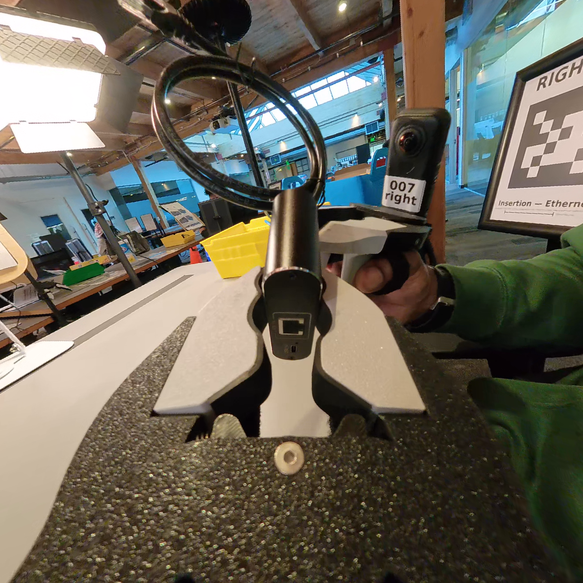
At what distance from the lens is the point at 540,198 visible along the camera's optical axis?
0.47 meters

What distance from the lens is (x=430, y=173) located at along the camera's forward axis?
0.701 ft

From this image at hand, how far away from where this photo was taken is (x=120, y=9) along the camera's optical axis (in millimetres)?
1821

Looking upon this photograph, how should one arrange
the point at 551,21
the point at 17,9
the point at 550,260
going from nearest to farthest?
the point at 550,260 → the point at 17,9 → the point at 551,21

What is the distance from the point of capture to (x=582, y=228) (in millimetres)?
282

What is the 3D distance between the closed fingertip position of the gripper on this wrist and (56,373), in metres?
0.47

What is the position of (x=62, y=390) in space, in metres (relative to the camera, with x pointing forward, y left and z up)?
(0.338, 0.316, -0.137)

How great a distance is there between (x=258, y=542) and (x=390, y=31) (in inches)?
269.38

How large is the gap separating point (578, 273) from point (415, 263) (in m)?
0.20

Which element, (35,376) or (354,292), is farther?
(35,376)

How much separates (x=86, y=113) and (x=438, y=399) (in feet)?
3.20

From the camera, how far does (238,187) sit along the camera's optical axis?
0.12 meters

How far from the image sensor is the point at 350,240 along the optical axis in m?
0.15

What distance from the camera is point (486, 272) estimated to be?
252 millimetres

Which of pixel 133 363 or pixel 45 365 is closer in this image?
pixel 133 363

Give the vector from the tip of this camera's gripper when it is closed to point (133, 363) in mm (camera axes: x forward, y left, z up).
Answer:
(212, 229, -115)

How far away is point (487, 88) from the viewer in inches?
144.70

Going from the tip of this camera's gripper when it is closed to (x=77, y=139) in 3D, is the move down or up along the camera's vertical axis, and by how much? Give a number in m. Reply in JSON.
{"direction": "up", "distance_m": 0.398}

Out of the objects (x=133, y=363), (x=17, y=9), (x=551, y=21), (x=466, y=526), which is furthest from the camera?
(x=551, y=21)

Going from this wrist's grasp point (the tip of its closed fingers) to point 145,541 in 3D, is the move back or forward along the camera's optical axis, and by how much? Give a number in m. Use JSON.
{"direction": "back", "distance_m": 0.104}

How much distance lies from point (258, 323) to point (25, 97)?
2.743ft

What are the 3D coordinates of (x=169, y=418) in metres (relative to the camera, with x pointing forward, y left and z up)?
(0.060, 0.030, -0.031)

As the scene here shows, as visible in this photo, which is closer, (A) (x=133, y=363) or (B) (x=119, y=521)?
(B) (x=119, y=521)

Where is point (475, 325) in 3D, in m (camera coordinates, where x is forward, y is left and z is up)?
(0.253, -0.190, -0.036)

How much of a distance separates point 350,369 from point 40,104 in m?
0.90

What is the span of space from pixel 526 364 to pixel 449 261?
7.435 ft

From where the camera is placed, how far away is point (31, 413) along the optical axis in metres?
0.30
